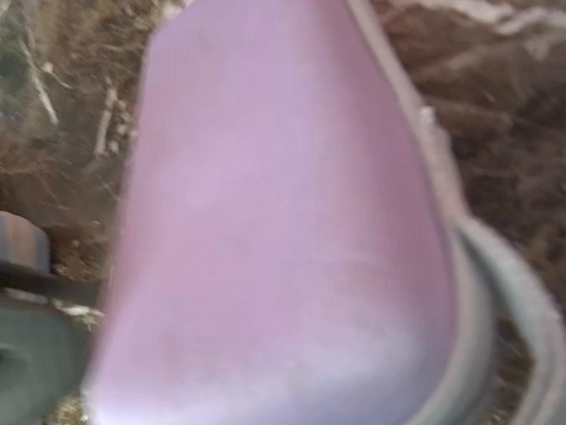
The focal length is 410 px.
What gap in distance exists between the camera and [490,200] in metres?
0.16

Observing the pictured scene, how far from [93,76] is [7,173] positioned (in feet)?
0.37

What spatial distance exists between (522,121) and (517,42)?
2.4 cm

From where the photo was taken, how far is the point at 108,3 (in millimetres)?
257

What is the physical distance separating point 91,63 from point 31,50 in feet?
0.26

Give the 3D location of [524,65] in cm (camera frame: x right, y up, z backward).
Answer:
(7.1, 4.0, -16.0)

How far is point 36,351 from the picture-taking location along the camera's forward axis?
7.3cm

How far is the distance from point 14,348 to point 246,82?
0.280 ft

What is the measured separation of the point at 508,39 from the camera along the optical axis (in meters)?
0.16

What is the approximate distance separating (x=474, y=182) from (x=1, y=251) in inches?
9.32

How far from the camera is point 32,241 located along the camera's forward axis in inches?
9.08

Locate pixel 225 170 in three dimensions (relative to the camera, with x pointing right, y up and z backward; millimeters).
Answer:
(-14, 9, -100)

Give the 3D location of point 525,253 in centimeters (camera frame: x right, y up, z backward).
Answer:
(7.1, -1.4, -15.0)

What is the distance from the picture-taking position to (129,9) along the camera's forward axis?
24.7 centimetres

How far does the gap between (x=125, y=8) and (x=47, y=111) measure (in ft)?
0.29

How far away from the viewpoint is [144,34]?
0.781ft

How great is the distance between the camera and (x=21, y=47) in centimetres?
29.9

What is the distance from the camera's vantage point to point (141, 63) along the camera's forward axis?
237mm
